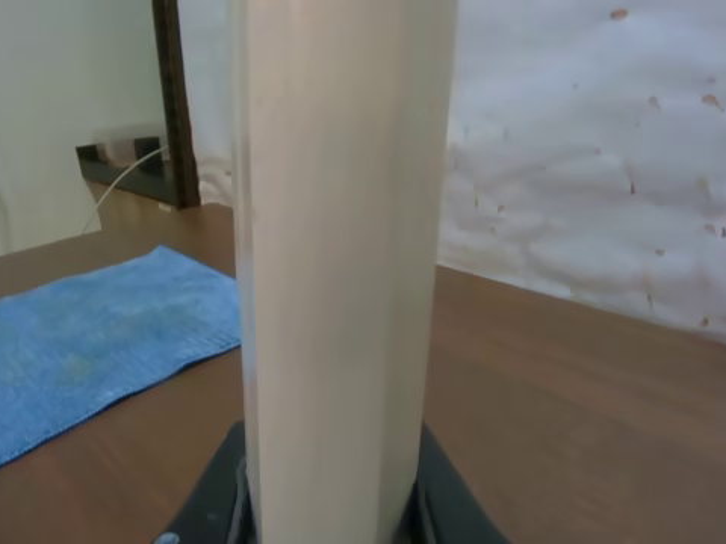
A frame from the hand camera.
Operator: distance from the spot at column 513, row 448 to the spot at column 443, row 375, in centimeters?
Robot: approx. 8.5 centimeters
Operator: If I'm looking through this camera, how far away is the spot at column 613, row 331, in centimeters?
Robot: approx. 43.6 centimeters
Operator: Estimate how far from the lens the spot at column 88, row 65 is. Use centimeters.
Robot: approx. 140.7 centimeters
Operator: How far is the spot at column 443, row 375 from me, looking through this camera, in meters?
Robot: approx. 0.385 meters
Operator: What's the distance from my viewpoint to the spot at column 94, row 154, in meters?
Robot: approx. 1.403 meters
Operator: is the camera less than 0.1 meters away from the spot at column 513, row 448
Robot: no
